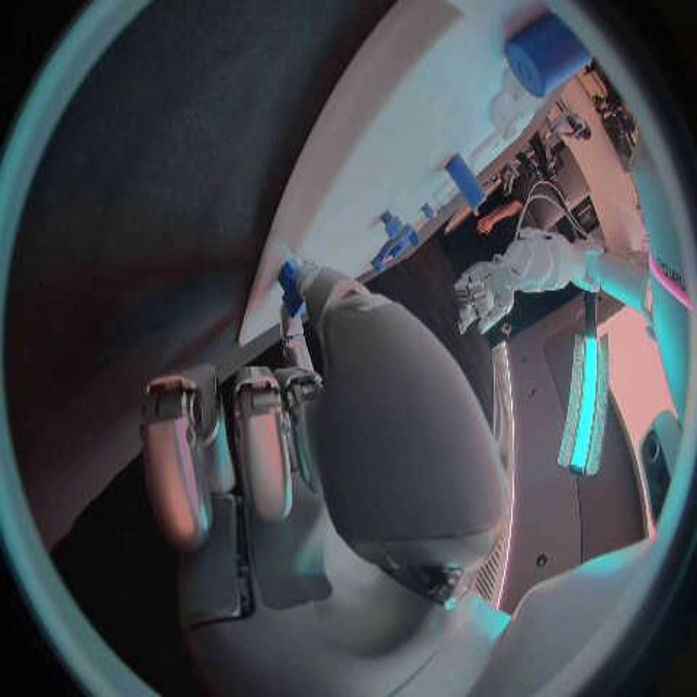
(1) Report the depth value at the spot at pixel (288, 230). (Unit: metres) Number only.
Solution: 0.087
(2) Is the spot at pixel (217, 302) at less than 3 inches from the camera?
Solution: no
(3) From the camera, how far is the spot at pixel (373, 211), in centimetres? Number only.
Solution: 12.4
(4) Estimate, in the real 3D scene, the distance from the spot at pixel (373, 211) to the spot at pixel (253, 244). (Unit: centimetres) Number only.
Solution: 8.4
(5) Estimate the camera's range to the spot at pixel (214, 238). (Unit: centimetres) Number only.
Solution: 6.7
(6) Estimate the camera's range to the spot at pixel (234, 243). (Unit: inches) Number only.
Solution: 3.1
